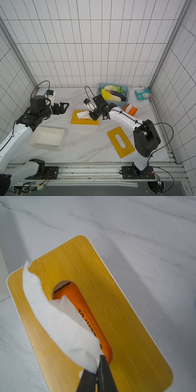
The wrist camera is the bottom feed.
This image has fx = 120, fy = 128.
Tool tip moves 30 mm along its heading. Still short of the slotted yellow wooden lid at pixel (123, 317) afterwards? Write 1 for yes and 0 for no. 1
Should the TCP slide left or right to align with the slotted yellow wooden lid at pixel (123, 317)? It's right for the slotted yellow wooden lid at pixel (123, 317).
